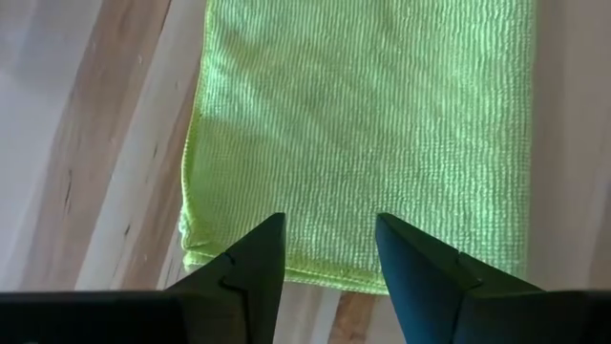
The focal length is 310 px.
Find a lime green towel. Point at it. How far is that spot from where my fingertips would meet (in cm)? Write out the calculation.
Where the fingertips would meet: at (336, 228), depth ≈ 11.0 cm
Lime green towel: at (383, 134), depth ≈ 14.4 cm
Ahead = object depth − fingertip depth = 14.4 − 11.0 = 3.4 cm
Right of the fingertips ≈ 2.5 cm
Down from the fingertips ≈ -3.8 cm
Total distance = √(ahead² + right² + down²) = √(3.4² + 2.5² + (-3.8)²) = 5.7 cm
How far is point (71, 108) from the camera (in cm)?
17.2
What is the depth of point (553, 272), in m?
0.128
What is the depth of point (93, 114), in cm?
17.0
